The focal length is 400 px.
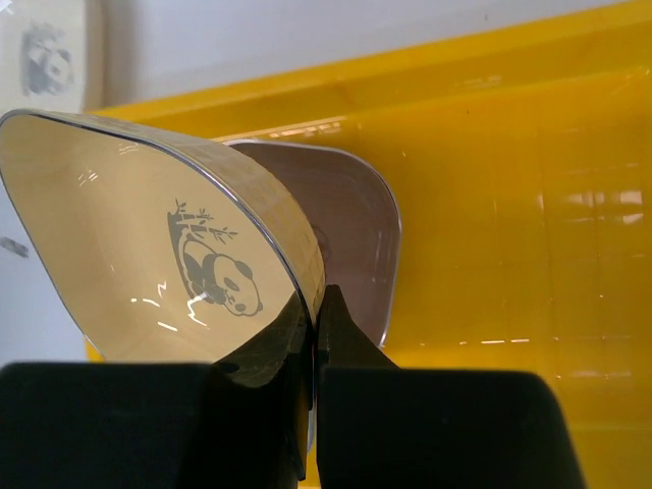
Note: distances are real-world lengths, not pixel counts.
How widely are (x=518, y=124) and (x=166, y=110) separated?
0.210 m

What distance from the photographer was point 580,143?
0.778 feet

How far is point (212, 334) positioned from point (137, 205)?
0.068 metres

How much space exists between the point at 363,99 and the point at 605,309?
0.639 feet

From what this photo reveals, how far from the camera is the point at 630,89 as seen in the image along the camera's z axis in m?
0.229

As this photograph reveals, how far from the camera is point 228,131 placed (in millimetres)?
269

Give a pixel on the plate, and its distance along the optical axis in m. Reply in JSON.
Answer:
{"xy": [153, 255], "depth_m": 0.184}

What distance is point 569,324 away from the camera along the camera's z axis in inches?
9.73

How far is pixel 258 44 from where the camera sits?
27.7cm

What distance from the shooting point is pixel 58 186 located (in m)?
0.164

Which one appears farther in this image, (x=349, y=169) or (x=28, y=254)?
(x=28, y=254)

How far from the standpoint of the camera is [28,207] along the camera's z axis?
161mm

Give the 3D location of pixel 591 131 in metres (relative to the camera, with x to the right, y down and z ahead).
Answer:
(0.152, -0.065, 0.235)

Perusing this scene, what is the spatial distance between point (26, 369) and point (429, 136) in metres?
0.251

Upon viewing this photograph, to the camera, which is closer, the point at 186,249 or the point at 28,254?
the point at 186,249

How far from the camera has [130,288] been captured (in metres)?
0.191

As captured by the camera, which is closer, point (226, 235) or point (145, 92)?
point (226, 235)

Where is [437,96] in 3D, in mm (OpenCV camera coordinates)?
(63, -89, 245)
